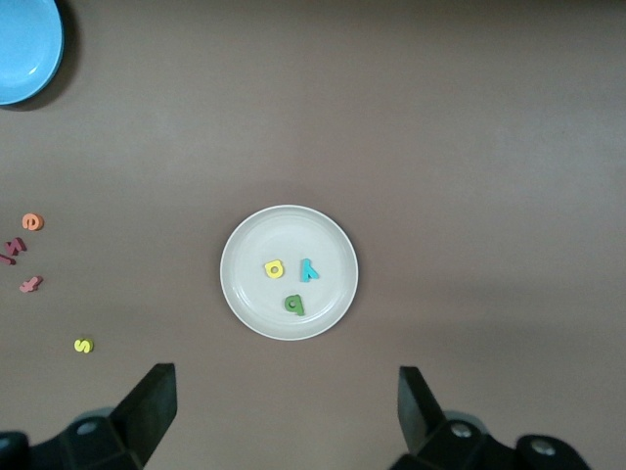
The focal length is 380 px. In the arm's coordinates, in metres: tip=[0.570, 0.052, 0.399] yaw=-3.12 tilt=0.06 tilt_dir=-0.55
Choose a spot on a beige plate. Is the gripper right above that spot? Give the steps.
Beige plate: pixel (249, 293)
Spot straight below the gripper: (318, 253)
Gap right in the image ≈ -0.103 m
Gap up in the image ≈ -0.059 m
Image right, in the arm's axes = (cos(yaw), sin(yaw)) = (cos(-3.12), sin(-3.12)) = (-1.000, -0.022)
Image up, in the arm's axes = (-sin(yaw), cos(yaw)) = (0.022, -1.000)
Move = gap right × image right + gap up × image up = -0.103 × (-1.000, -0.022) + (-0.059) × (0.022, -1.000) = (0.102, 0.061) m
Goal = tip + move = (0.570, 0.052) + (0.102, 0.061) = (0.672, 0.113) m
Length of the move = √(0.102² + 0.061²) = 0.119 m
Lined up (within 0.02 m)? 0.119 ≥ 0.02, so no
